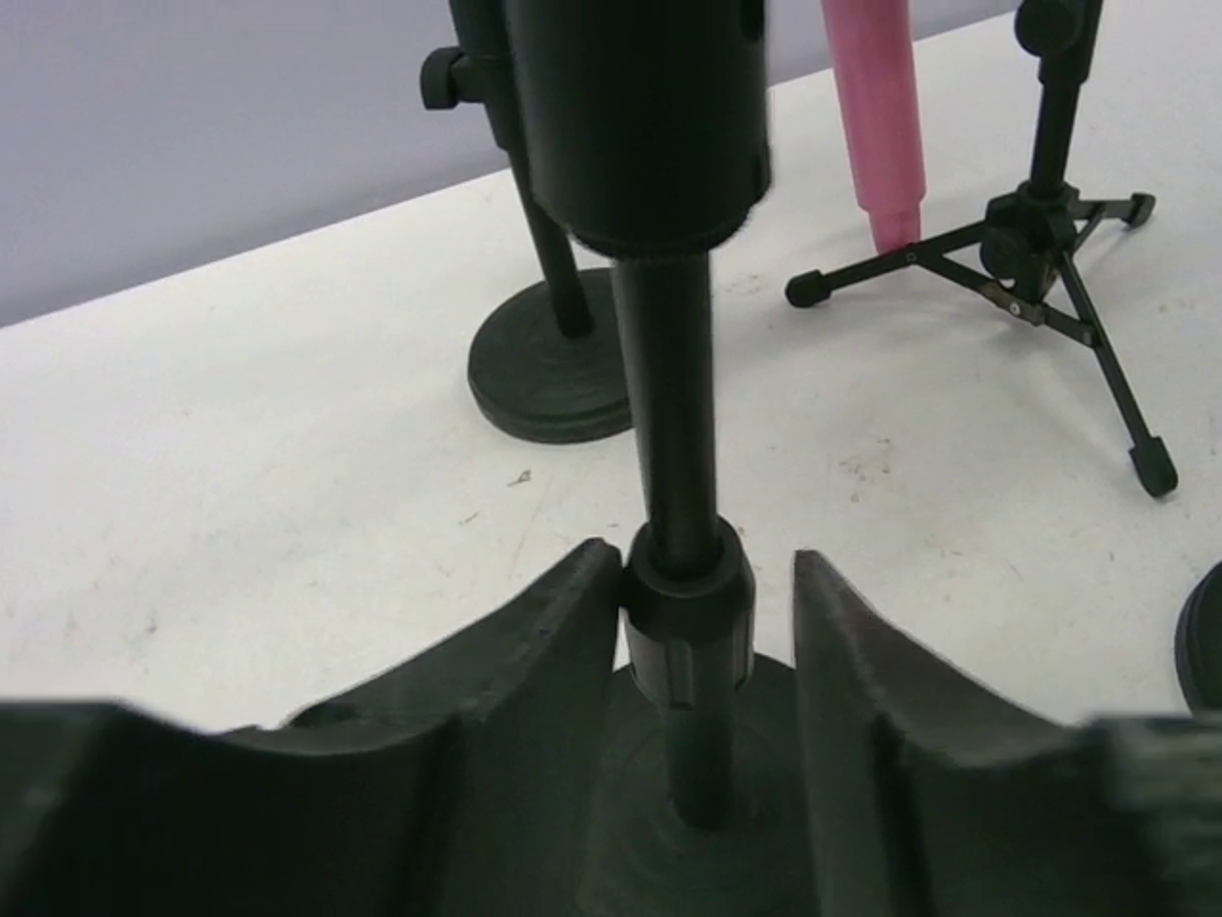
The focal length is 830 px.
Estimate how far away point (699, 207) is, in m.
0.074
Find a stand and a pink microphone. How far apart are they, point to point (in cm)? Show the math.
Stand: at (1037, 228), depth ~ 34.2 cm
Pink microphone: at (869, 132), depth ~ 35.0 cm
Offset across the image ~ 8.1 cm
Depth offset = 35.0 - 34.2 = 0.8 cm
Total distance = sqrt(offset across the image**2 + depth offset**2) = sqrt(8.1**2 + 0.8**2) = 8.1 cm
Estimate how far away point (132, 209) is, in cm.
49.4
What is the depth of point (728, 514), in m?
0.341
